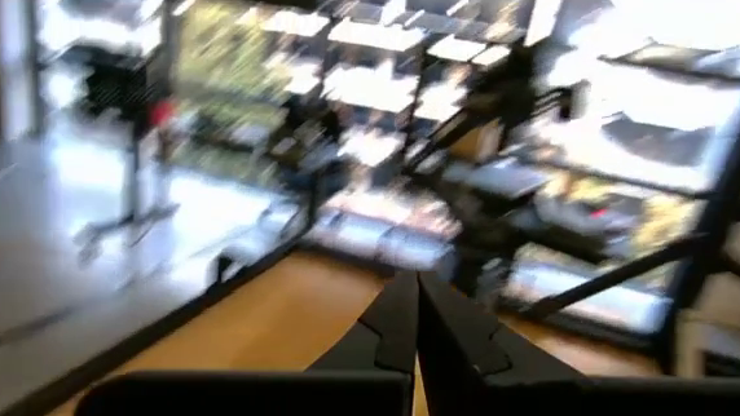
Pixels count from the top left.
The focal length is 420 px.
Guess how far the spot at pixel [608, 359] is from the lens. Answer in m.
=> I'd estimate 0.69m.
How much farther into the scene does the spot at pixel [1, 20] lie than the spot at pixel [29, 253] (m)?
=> The gap is 1.10m.
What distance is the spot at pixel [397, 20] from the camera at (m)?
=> The camera is 2.89m from the spot at pixel [397, 20].
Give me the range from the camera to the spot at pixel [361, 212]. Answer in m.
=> 3.16m, roughly.
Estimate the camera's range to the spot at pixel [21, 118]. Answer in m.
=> About 3.57m.
